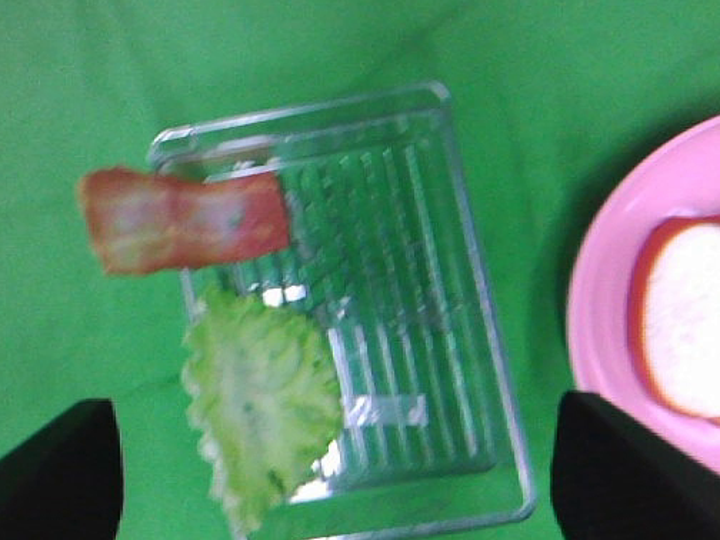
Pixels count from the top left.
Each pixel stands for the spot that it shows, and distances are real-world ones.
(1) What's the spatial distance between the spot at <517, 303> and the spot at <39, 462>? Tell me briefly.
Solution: Somewhere around 0.290 meters.
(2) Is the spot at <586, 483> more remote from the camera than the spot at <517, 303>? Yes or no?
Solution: No
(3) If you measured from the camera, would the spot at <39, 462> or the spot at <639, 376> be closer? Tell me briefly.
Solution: Going with the spot at <39, 462>.
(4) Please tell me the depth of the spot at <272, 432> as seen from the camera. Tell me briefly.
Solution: About 0.350 meters.
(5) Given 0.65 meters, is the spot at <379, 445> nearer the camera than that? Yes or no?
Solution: Yes
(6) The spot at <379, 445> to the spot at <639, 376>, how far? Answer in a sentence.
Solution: My estimate is 0.131 meters.
